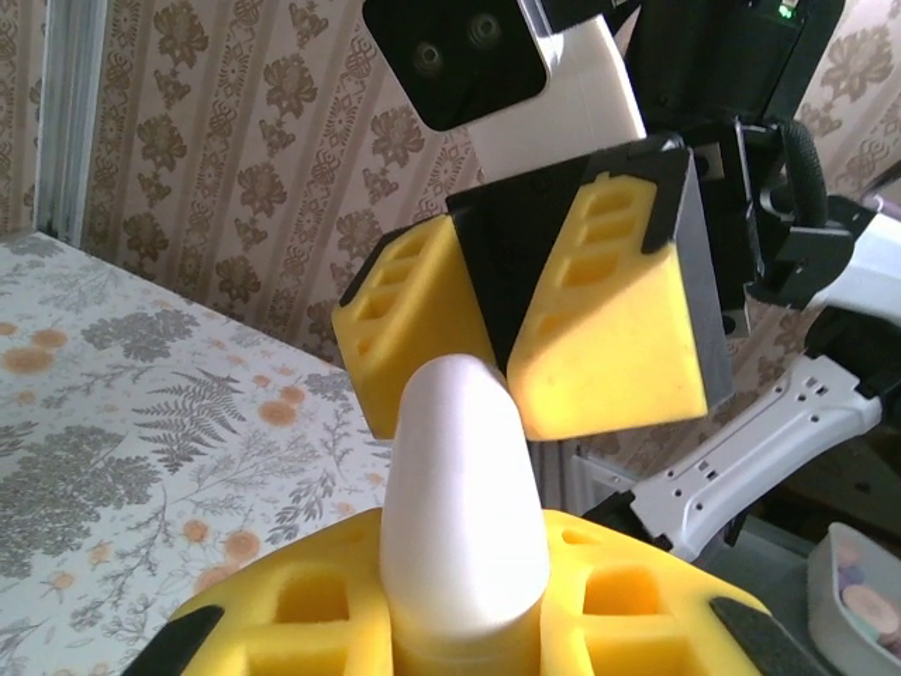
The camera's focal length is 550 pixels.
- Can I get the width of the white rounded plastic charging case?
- about 2.0 centimeters
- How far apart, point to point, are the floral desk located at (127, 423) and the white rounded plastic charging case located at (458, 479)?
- about 54.4 centimeters
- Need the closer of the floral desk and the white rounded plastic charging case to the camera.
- the white rounded plastic charging case
